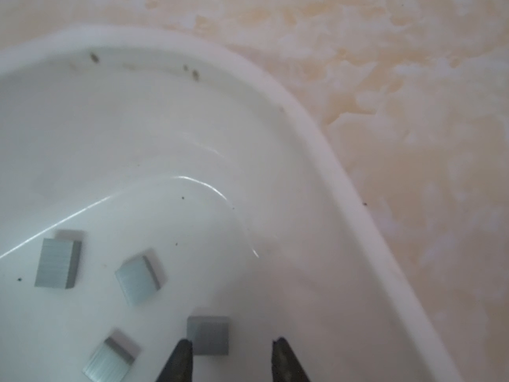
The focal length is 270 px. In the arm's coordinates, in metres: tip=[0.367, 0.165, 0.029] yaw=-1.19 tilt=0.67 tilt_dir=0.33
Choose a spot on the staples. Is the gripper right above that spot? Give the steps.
Staples: pixel (57, 264)
Spot straight below the gripper: (226, 342)
Error right in the image ≈ -0.069 m
Error up in the image ≈ 0.030 m
Image right, in the arm's axes = (cos(yaw), sin(yaw)) = (cos(-1.19), sin(-1.19)) = (0.372, -0.928)
Image up, in the arm's axes = (-sin(yaw), cos(yaw)) = (0.928, 0.372)
Move = error right · image right + error up · image up = -0.069 · (0.372, -0.928) + 0.030 · (0.928, 0.372) = (0.002, 0.075) m
Goal = tip + move = (0.367, 0.165) + (0.002, 0.075) = (0.369, 0.240) m
Length of the move = √(0.002² + 0.075²) = 0.075 m
Lined up (within 0.02 m)? 0.075 ≥ 0.02, so no
